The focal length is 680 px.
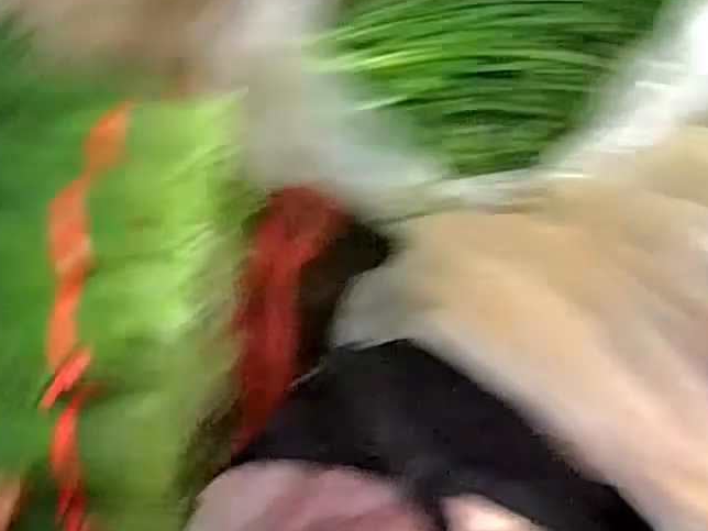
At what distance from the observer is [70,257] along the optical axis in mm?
560

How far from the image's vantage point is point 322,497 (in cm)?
32.0

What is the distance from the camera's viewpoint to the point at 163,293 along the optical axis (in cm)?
54.5

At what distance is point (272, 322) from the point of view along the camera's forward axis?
738 millimetres

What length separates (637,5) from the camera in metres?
0.71

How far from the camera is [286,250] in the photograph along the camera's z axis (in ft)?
2.43

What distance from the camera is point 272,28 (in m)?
0.79

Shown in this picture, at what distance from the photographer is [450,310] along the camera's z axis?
1.269 ft

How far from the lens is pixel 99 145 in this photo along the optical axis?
0.59m
